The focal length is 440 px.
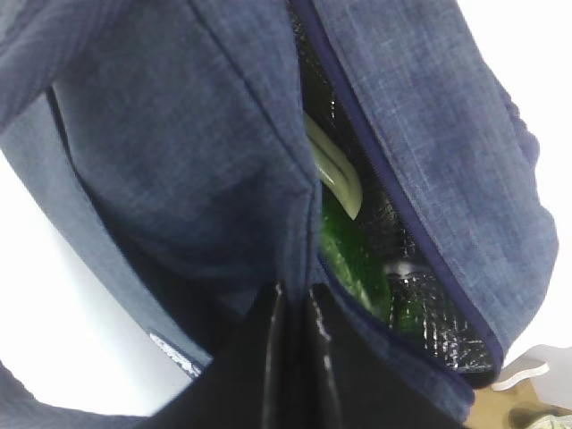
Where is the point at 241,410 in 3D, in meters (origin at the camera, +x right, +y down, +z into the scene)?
(-0.007, 0.031, 0.065)

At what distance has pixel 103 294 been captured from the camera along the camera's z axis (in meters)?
0.23

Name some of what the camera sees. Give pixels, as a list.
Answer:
- lunch box (335, 174)
- dark green cucumber (352, 254)

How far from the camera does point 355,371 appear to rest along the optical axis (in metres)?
0.08

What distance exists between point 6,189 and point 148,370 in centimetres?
11.4

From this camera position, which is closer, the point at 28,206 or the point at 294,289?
the point at 294,289

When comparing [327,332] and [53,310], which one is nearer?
[327,332]

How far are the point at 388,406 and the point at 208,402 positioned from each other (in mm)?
27

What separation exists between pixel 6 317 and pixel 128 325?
2.15 inches

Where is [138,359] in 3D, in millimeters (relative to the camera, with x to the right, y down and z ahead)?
(-76, 82, 229)

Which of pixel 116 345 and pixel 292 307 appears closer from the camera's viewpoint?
pixel 292 307

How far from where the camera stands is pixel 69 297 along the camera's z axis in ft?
0.72

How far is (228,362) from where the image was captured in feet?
0.26

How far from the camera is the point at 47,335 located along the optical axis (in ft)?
0.70

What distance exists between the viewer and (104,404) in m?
0.22

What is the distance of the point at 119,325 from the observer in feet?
0.75

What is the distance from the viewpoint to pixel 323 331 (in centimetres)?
9.0
